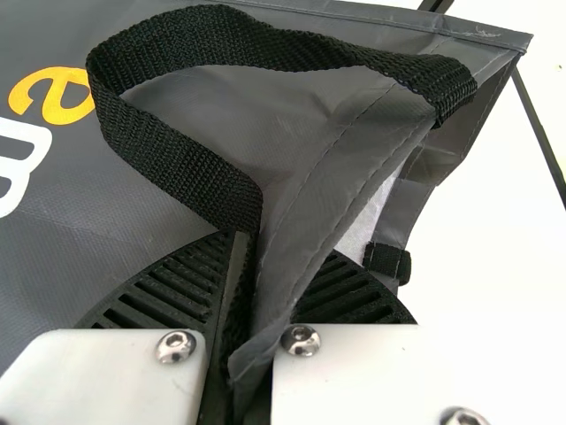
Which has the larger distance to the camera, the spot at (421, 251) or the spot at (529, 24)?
The spot at (529, 24) is further.
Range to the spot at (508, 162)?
The camera is 0.438m from the spot at (508, 162).
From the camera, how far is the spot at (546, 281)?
Estimated at 0.390m.
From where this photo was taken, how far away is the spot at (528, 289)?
It's 0.384m away.
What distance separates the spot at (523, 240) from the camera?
Its depth is about 0.404m.
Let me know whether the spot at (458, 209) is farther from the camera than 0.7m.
no
